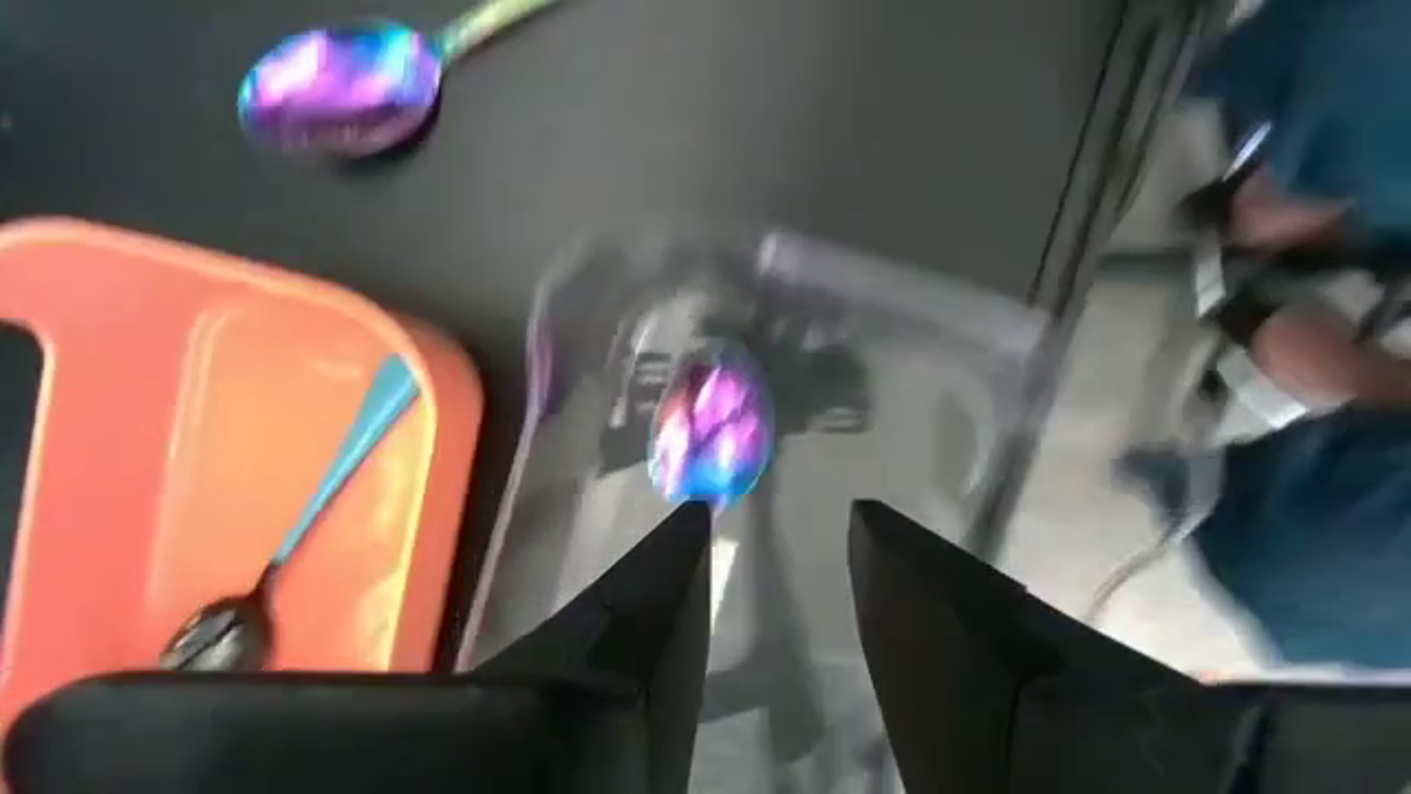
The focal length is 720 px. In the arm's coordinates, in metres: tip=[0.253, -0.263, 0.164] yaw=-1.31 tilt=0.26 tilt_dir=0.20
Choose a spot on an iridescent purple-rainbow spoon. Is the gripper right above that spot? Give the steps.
Iridescent purple-rainbow spoon: at (706, 433)
Going straight down, the gripper lands at: (734, 419)
Error right in the image ≈ -0.010 m
Error up in the image ≈ -0.005 m
Image right, in the arm's axes = (cos(yaw), sin(yaw)) = (cos(-1.31), sin(-1.31)) = (0.258, -0.966)
Image up, in the arm's axes = (-sin(yaw), cos(yaw)) = (0.966, 0.258)
Move = error right × image right + error up × image up = -0.010 × (0.258, -0.966) + (-0.005) × (0.966, 0.258) = (-0.007, 0.008) m
New position = tip + move = (0.253, -0.263) + (-0.007, 0.008) = (0.246, -0.255) m
Distance to move = √((-0.007)² + 0.008²) = 0.011 m
Lined up (within 0.02 m)? 0.011 < 0.02, so yes
